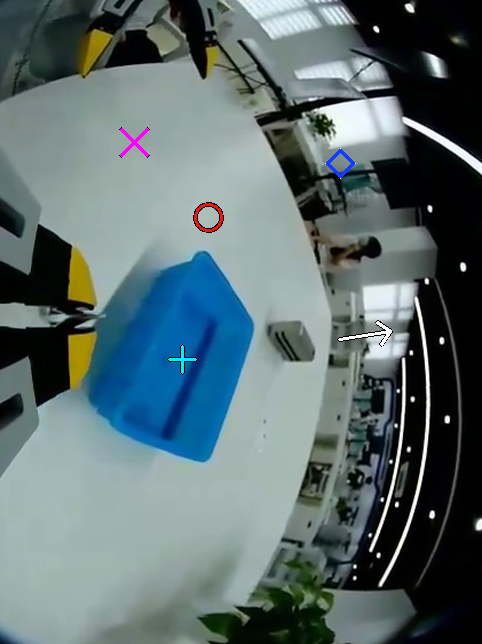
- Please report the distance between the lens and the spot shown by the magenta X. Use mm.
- 192 millimetres
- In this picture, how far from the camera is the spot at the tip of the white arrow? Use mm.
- 5724 millimetres
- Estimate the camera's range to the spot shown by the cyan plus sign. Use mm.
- 252 millimetres
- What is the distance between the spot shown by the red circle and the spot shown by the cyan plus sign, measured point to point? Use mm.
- 192 millimetres
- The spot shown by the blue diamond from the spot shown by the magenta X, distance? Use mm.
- 4688 millimetres
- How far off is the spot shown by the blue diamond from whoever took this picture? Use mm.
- 3482 millimetres
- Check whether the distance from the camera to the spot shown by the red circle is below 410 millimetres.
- yes
